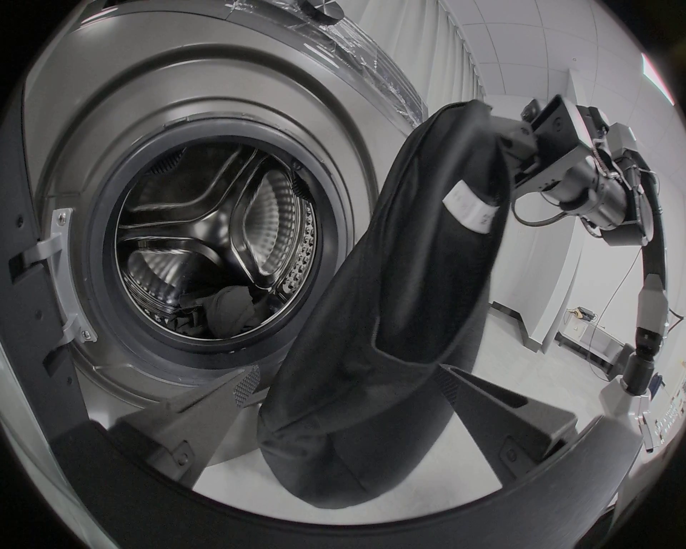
What is the distance between the camera and the spot at pixel [395, 133]? In m, please.
0.249
Report the depth value at the spot at pixel [273, 268]. In m, please.
0.539
Need depth of the spot at pixel [198, 221] from the camera. In m, please.
0.335
Figure out whether the spot at pixel [242, 162] or the spot at pixel [325, 193] is nearer the camera.
spot at pixel [325, 193]
Checking: how far is the spot at pixel [200, 356] from my camera right now? In m, please.
0.215
What depth does the camera see the spot at pixel [279, 128] at? In m, please.
0.152
Q: distance between the spot at pixel [325, 193] and the spot at pixel [279, 128]? In m, please.
0.094
